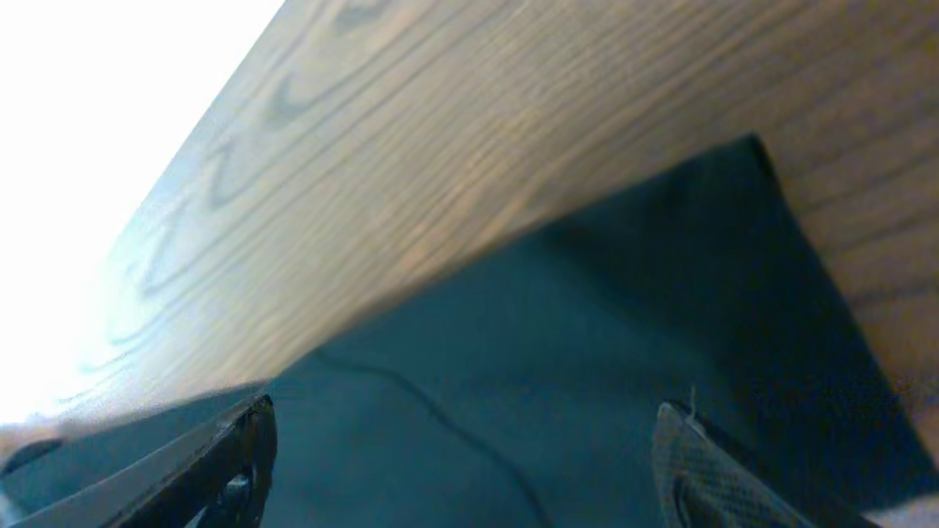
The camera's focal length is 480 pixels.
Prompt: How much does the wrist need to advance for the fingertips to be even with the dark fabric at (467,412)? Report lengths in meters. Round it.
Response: 0.07 meters

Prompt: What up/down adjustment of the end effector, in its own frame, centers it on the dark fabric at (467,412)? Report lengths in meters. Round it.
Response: down: 0.06 meters

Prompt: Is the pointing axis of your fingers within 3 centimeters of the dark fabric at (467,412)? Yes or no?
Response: no

